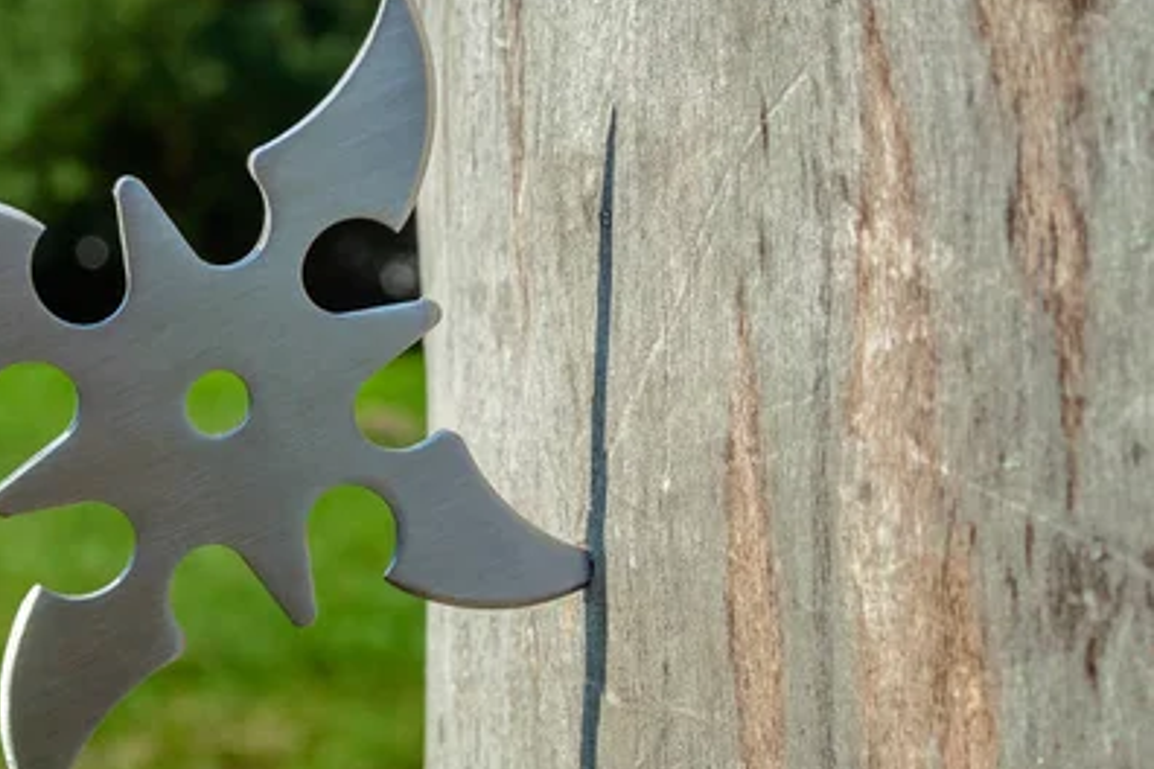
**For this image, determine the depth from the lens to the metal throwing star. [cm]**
30.3 cm.

